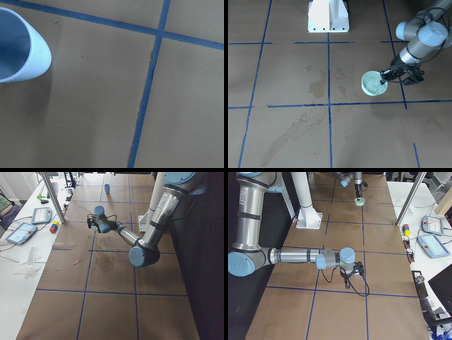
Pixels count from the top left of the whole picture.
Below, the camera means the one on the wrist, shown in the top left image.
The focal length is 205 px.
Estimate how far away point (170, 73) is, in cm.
31.7
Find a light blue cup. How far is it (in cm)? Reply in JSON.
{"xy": [5, 44], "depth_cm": 28.5}
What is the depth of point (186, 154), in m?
0.318
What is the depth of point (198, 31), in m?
0.317
